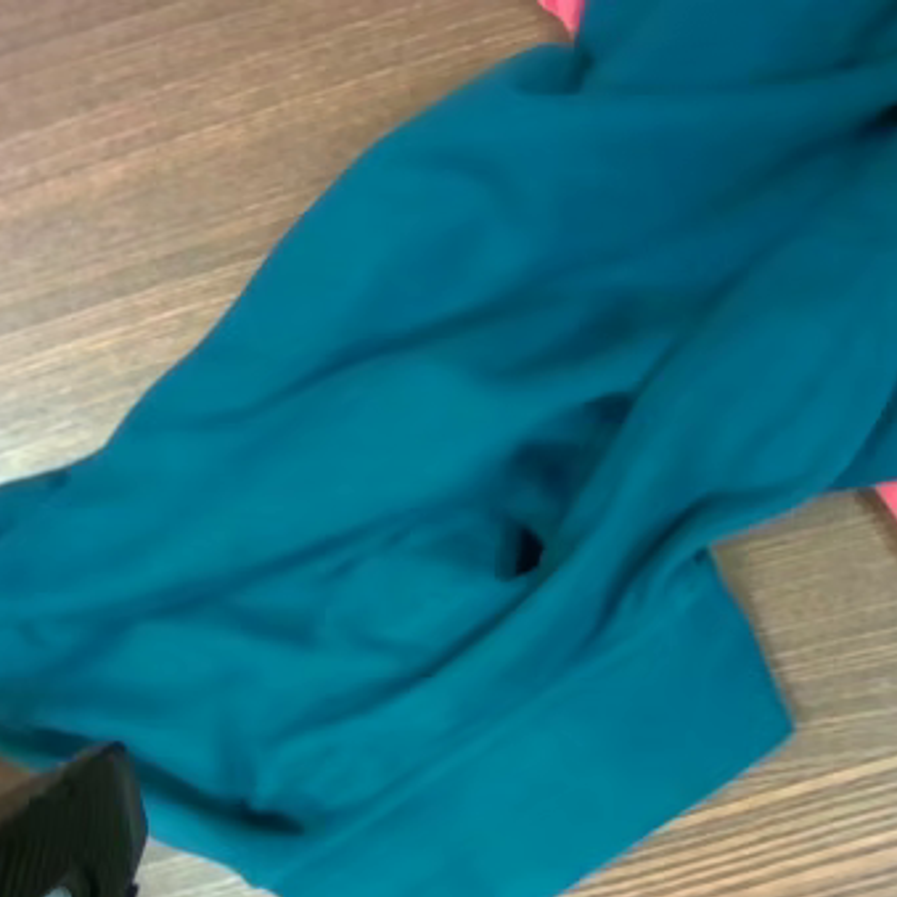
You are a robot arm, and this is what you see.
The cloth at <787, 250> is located 0.27m from the end effector's fingertips.
